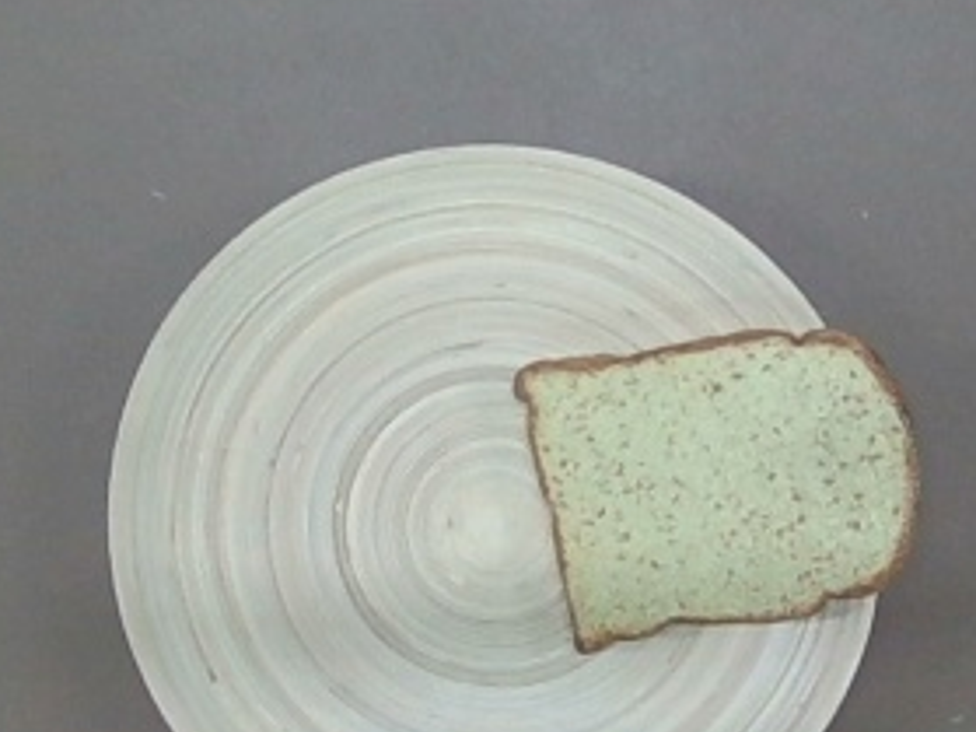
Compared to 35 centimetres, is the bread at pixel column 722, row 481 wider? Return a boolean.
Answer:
False
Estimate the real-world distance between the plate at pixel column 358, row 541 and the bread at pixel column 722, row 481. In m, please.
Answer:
The straight-line distance between the plate at pixel column 358, row 541 and the bread at pixel column 722, row 481 is 0.151 metres.
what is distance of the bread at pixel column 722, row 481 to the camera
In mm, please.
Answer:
Along the camera's viewing axis, the bread at pixel column 722, row 481 is 510 millimetres out.
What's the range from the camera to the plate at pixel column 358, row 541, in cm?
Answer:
From where the picture was taken, the plate at pixel column 358, row 541 is about 55.1 centimetres away.
